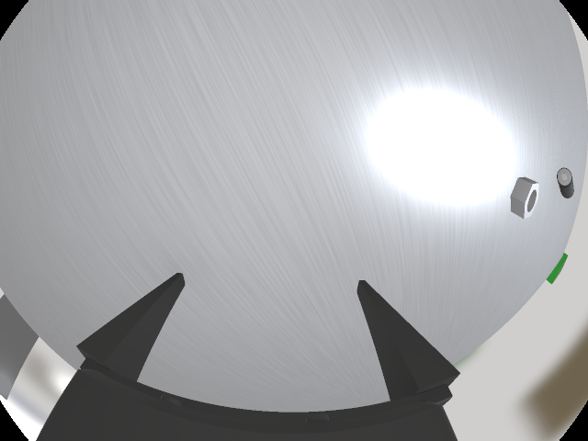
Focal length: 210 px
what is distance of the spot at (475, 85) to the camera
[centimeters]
7.8 centimeters
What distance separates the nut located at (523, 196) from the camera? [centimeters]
10.2 centimeters
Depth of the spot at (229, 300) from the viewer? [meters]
0.120 meters
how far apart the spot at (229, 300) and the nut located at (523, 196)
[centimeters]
23.8 centimeters
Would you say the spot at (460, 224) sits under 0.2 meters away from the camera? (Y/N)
Y
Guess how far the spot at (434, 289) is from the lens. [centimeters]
14.4 centimeters
